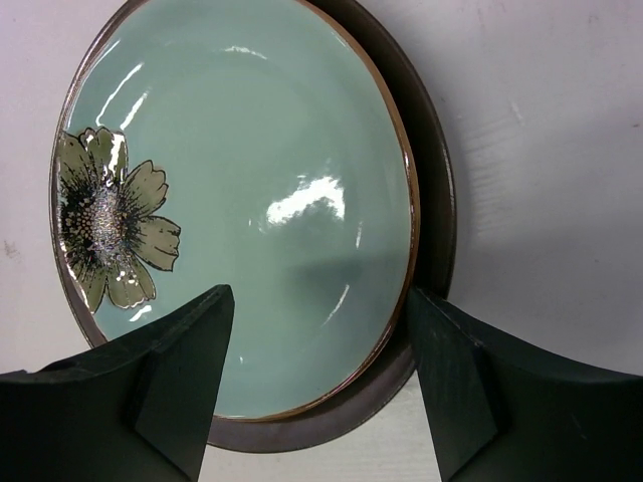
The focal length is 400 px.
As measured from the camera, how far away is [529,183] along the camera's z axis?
15.1cm

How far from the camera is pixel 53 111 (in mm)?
255

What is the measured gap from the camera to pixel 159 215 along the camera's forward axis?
0.669 feet

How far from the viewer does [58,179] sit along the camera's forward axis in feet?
0.708

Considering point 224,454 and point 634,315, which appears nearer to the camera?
point 634,315

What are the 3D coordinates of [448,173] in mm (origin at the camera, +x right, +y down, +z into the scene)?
(47, -24, 141)

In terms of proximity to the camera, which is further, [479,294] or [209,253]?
[209,253]

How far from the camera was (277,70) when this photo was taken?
16.4cm

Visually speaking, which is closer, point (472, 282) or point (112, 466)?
point (112, 466)

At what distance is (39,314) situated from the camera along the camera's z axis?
0.950 ft

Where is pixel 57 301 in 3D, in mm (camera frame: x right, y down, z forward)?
(-186, 44, 279)

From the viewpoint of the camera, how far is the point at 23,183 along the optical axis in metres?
0.277

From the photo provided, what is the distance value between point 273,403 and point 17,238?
242 millimetres

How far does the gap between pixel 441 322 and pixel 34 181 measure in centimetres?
29.1

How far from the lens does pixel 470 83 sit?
15.5cm

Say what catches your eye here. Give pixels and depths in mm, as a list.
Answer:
- flowered plate [251,181]: 179 mm

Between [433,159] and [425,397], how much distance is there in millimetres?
81

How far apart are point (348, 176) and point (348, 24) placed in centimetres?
5.6
